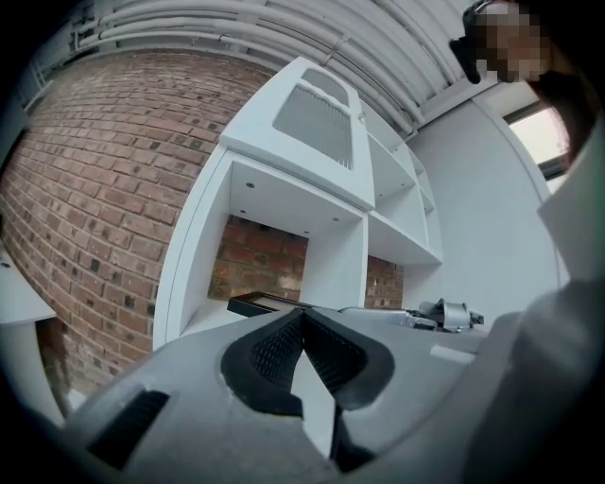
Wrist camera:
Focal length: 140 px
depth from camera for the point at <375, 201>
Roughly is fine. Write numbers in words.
seventy-three centimetres
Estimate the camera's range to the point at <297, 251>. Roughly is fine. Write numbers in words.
fifty-three centimetres
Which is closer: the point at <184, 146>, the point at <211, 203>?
the point at <211, 203>
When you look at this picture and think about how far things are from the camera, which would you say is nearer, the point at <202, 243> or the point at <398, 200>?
the point at <202, 243>
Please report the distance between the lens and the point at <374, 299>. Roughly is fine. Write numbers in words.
sixty-nine centimetres
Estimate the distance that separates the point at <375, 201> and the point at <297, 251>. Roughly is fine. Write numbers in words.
fifty-four centimetres
